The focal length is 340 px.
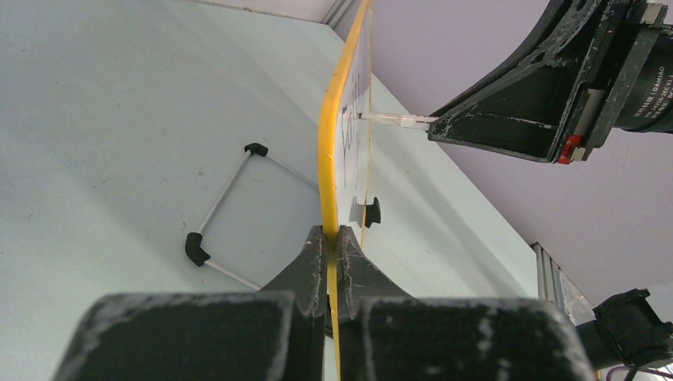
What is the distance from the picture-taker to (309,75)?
1.891 feet

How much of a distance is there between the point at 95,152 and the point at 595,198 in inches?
33.40

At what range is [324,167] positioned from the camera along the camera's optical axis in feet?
0.397

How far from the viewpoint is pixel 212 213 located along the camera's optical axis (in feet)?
0.938

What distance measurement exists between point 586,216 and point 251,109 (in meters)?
0.725

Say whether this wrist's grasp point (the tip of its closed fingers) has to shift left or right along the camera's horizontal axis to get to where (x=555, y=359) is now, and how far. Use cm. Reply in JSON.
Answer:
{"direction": "right", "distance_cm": 2.1}

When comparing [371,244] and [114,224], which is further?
[371,244]

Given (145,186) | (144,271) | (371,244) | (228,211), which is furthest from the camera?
(371,244)

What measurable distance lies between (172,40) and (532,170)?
719 mm

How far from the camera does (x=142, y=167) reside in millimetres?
272

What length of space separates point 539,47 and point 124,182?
0.303 meters

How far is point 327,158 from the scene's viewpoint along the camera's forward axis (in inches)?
4.72

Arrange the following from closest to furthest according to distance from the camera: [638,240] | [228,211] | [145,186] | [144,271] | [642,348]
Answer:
[144,271], [145,186], [228,211], [642,348], [638,240]

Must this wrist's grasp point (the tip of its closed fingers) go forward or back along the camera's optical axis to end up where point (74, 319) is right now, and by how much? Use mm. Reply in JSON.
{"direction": "forward", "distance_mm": 39}

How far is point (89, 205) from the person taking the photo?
230mm

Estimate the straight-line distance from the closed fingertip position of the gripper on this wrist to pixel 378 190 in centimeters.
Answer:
34.4

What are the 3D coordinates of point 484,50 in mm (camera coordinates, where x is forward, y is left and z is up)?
(701, -301, 290)

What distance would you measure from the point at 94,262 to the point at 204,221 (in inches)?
3.17

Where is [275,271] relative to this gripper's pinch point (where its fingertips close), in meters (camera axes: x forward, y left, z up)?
(0.144, 0.053, -0.051)

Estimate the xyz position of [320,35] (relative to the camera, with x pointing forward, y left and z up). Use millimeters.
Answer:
(735, 40, 336)

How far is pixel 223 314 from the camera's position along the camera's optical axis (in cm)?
3.3

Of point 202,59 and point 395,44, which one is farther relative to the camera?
point 395,44

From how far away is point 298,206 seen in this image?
0.361m

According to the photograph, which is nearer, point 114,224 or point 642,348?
point 114,224

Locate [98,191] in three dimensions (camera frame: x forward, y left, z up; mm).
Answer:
(240, 170, -1)

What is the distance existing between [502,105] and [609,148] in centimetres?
60.9

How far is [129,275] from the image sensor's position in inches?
8.66
